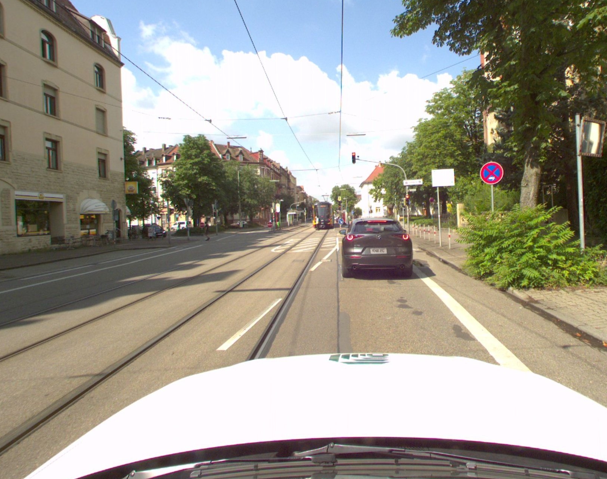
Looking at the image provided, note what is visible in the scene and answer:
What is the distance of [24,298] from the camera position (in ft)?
31.2

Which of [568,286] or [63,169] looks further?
[63,169]

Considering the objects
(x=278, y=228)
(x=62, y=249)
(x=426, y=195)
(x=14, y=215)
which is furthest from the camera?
(x=278, y=228)

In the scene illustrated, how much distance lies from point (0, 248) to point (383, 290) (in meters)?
22.9

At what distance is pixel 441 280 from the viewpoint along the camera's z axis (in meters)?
8.36

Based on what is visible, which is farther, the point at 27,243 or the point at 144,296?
the point at 27,243

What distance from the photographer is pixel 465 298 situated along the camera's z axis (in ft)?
21.4

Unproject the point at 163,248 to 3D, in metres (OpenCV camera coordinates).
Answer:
(-9.49, 0.52, 27.38)

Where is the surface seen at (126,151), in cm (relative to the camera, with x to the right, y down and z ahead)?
(-1801, -918, 4038)

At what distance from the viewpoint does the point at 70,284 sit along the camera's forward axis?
11.4 metres

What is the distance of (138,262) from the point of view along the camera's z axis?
1733 cm

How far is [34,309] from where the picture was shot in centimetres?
798

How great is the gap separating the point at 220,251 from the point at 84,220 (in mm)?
20299

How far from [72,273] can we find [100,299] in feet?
26.2

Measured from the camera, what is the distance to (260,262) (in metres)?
13.2

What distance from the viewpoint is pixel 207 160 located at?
4965cm

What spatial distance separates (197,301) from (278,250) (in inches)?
415

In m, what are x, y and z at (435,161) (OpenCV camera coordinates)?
(12.79, -7.32, 32.98)

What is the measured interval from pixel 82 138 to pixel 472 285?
97.5 ft

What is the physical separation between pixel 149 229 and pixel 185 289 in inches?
1181

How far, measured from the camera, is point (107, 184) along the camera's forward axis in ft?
103

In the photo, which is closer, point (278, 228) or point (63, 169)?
point (63, 169)

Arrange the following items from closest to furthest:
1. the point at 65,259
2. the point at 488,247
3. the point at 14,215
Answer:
the point at 488,247 → the point at 65,259 → the point at 14,215
